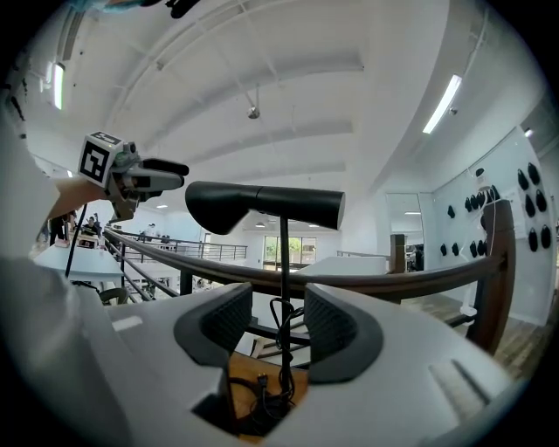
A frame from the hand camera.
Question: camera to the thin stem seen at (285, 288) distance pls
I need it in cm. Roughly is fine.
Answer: 17 cm

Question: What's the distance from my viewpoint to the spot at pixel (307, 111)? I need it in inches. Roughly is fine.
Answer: 93 in

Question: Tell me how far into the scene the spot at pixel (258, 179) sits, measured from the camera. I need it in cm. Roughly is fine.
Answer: 534 cm

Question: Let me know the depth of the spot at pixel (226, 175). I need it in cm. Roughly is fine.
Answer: 518 cm

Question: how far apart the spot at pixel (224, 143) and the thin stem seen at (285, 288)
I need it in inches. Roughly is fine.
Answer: 170 in

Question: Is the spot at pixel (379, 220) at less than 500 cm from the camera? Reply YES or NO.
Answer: YES

